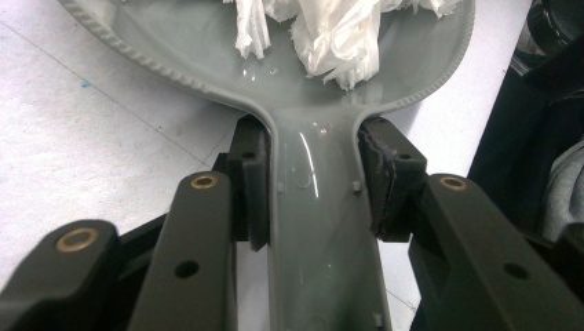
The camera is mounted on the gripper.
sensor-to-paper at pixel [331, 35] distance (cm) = 11
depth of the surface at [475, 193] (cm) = 7
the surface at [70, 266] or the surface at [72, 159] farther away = surface at [72, 159]
